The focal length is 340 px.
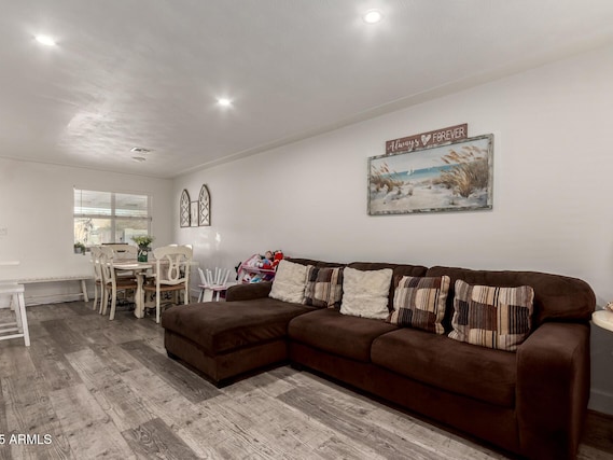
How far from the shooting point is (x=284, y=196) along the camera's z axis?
4.46m

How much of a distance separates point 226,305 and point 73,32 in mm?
2262

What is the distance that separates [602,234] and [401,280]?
1.35m

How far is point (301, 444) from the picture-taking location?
1865 mm

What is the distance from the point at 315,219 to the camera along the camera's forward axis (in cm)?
404

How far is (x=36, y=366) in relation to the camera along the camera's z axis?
3.00 metres

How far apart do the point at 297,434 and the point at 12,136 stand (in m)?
4.75

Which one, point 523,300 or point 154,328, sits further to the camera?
point 154,328

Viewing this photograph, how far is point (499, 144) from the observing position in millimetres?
2556

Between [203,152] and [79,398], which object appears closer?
[79,398]

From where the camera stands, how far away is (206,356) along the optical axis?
2628 mm

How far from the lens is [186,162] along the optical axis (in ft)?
18.3

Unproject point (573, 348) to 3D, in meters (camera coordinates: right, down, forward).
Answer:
(1.28, 0.57, 1.55)

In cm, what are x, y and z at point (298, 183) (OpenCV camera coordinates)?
(-9, -59, 425)

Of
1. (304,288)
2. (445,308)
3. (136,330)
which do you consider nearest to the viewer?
(445,308)

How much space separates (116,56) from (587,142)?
3.21 metres

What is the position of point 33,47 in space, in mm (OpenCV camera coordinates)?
(-1745, -1169, 2228)

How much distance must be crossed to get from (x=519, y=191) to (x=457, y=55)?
1.09 metres

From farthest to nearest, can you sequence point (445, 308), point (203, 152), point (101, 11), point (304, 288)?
point (203, 152)
point (304, 288)
point (445, 308)
point (101, 11)

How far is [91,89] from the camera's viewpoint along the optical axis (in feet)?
9.31

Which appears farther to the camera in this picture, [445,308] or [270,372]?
[270,372]

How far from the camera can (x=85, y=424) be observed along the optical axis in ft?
6.85

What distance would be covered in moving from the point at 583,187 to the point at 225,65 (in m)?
2.60
